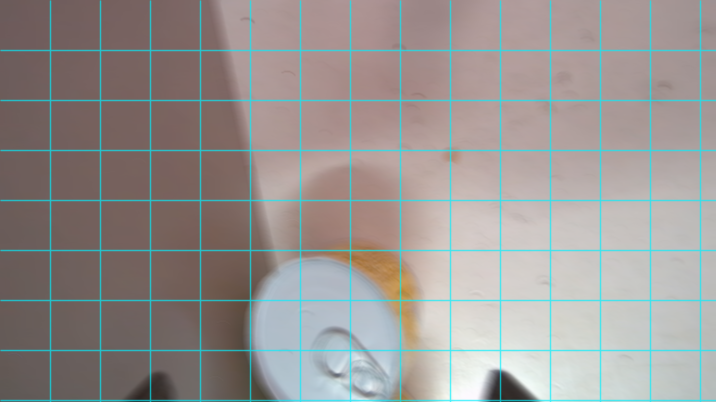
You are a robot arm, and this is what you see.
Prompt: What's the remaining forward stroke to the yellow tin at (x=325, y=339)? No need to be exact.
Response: 56 mm

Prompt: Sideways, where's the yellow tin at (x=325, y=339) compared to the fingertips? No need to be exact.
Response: right by 3 mm

